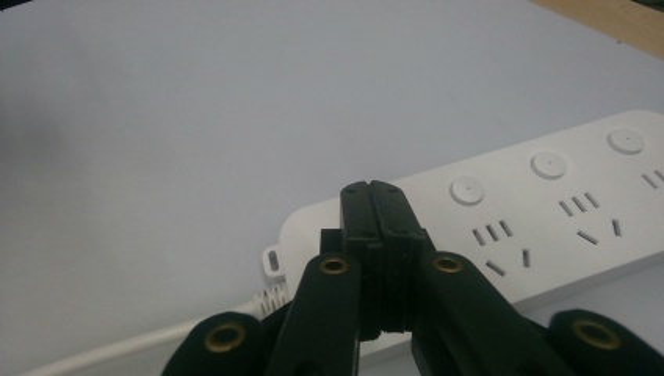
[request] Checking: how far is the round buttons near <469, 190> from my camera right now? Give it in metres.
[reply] The camera is 0.154 metres from the round buttons near <469, 190>.
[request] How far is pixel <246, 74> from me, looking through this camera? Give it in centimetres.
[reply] Roughly 26.0 centimetres.
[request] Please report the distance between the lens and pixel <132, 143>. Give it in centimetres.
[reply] It's roughly 22.9 centimetres from the lens.
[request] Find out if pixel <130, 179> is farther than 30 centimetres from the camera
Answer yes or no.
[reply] No.
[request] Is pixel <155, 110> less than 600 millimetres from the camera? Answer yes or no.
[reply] Yes.
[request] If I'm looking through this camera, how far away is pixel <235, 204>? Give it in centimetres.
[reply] Estimated at 19.7 centimetres.
